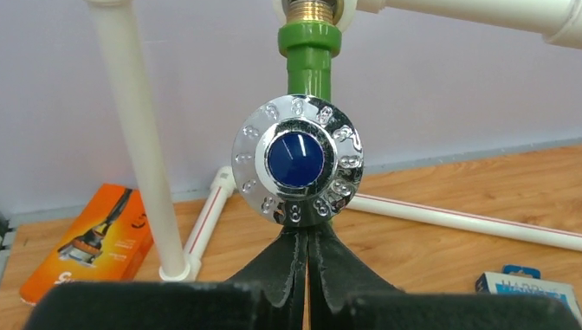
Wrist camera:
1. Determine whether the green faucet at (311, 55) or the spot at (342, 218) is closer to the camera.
the green faucet at (311, 55)
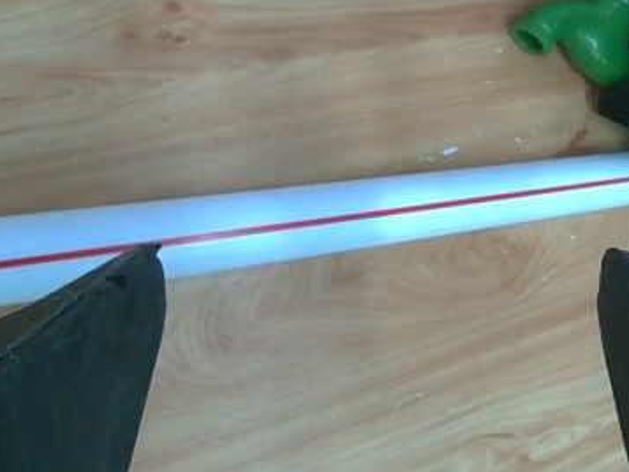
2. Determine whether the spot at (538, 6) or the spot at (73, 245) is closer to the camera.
the spot at (73, 245)
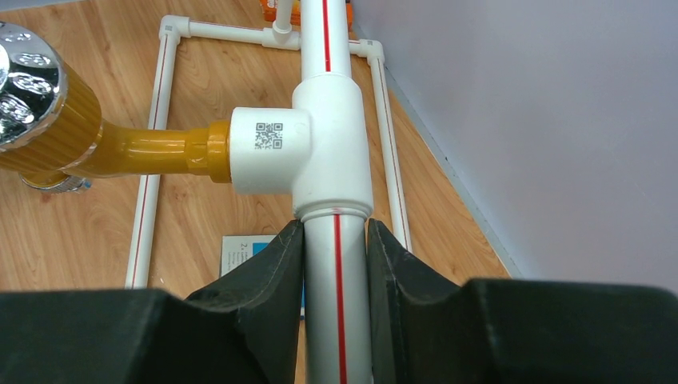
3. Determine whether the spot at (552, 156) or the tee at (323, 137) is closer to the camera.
the tee at (323, 137)
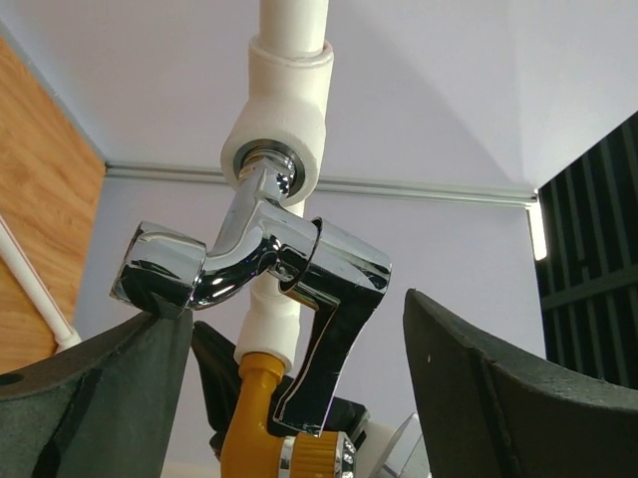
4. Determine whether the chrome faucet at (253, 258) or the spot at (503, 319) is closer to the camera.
the chrome faucet at (253, 258)
